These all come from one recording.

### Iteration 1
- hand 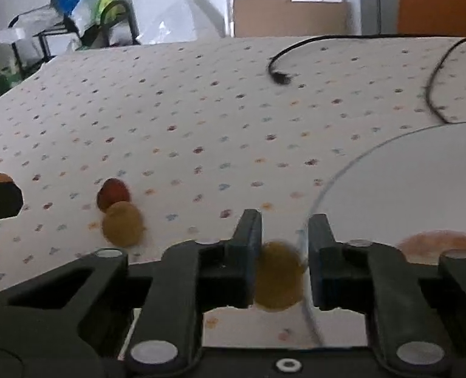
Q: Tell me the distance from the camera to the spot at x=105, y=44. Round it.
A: Its depth is about 178 centimetres.
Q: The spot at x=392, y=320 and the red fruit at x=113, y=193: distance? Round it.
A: approx 25 centimetres
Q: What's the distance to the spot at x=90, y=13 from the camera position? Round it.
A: The depth is 176 centimetres.

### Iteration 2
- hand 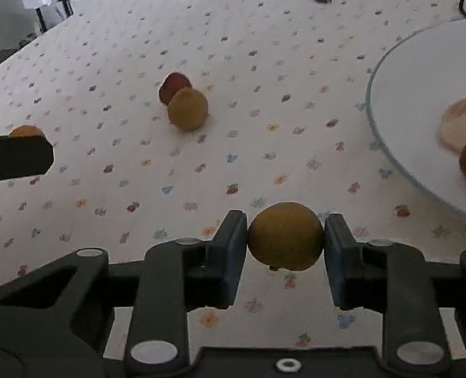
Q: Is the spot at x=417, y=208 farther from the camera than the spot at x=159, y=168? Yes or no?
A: no
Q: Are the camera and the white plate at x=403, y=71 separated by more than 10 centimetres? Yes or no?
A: yes
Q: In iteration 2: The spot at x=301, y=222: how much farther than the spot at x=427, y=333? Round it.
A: Around 7 centimetres deeper.
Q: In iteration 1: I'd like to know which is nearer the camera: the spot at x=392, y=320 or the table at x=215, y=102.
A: That's the spot at x=392, y=320.
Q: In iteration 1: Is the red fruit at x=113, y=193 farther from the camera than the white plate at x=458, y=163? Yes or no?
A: yes
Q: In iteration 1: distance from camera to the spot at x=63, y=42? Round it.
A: Roughly 200 centimetres.
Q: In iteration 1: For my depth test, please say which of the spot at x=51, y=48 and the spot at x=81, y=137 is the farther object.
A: The spot at x=51, y=48 is more distant.
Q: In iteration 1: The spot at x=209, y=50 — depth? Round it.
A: 51 centimetres or so.
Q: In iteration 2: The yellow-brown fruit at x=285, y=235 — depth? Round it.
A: Around 13 centimetres.
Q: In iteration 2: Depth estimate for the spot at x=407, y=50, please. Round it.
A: The depth is 24 centimetres.
